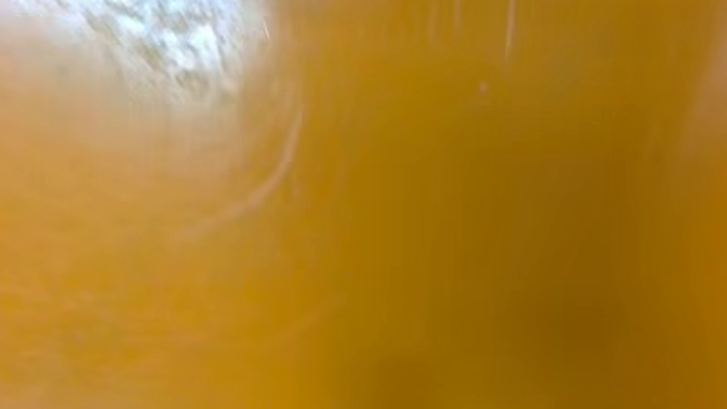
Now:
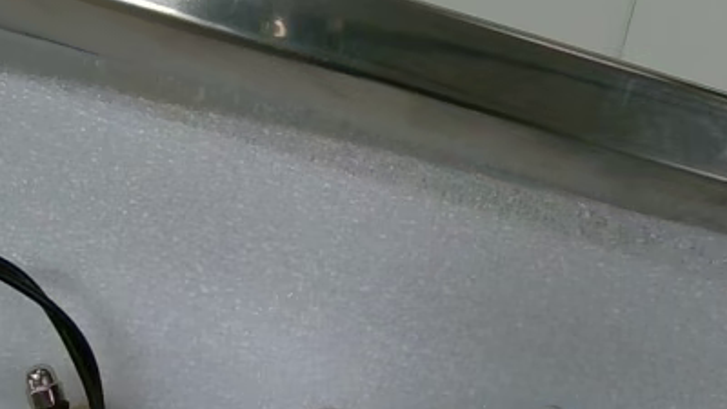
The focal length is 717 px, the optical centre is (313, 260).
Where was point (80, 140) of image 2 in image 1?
out of view
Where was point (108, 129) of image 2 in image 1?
out of view
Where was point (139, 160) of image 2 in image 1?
out of view
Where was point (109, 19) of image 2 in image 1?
out of view
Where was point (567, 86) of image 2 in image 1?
out of view
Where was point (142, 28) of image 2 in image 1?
out of view
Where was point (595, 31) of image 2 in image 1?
out of view
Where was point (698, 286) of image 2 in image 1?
out of view
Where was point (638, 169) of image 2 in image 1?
out of view
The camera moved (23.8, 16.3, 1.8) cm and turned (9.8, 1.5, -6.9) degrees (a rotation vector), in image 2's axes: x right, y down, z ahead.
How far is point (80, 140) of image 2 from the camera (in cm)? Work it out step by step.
Match in image 1: out of view, so can't triangulate
Estimated depth ≈ 12.3 cm
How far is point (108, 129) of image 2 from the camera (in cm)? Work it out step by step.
Match in image 1: out of view, so can't triangulate
Estimated depth ≈ 12.3 cm
